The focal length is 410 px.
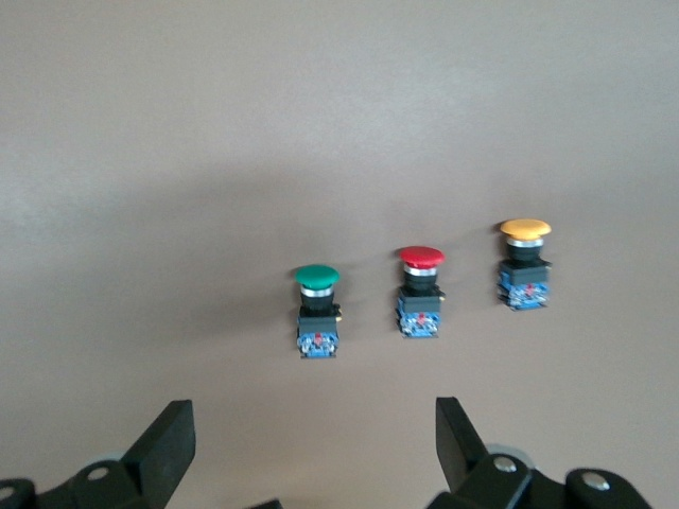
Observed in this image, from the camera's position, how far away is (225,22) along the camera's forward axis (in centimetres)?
31.1

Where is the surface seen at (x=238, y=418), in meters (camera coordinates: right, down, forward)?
(-0.102, 0.160, 0.402)

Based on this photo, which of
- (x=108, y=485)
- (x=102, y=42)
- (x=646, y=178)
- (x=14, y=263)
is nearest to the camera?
(x=108, y=485)

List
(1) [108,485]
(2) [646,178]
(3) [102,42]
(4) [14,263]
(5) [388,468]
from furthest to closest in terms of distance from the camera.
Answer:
1. (5) [388,468]
2. (2) [646,178]
3. (4) [14,263]
4. (3) [102,42]
5. (1) [108,485]

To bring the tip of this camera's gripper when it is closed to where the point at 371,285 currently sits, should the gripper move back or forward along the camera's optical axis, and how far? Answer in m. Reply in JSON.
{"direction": "forward", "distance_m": 0.215}

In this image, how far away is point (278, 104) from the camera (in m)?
0.331

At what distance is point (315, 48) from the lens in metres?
0.322

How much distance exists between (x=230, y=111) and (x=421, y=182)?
17.0 cm

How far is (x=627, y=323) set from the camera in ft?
1.352

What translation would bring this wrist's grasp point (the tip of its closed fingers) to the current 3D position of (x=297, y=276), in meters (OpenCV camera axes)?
(-0.027, -0.043, 0.186)

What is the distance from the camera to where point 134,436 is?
1.303 ft

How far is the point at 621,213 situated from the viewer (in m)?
0.381

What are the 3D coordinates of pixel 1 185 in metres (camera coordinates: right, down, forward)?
(-0.275, -0.058, 0.329)

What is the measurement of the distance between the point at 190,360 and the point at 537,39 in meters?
0.412

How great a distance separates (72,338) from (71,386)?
49 millimetres

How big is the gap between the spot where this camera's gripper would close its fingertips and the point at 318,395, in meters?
0.252

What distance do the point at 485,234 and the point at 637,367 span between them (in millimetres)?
231

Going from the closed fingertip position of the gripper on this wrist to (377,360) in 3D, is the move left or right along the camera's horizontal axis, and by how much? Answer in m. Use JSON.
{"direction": "right", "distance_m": 0.045}

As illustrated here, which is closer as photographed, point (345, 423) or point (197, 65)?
point (197, 65)

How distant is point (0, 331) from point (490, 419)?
18.70 inches

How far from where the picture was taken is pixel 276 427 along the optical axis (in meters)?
0.408

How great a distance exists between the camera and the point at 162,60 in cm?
31.5

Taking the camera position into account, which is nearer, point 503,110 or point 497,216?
point 503,110

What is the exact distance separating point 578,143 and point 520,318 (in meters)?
0.169

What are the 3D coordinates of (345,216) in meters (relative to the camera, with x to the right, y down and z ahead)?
(0.003, -0.035, 0.360)

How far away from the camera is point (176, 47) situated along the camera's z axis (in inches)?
12.34

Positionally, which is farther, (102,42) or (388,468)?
(388,468)
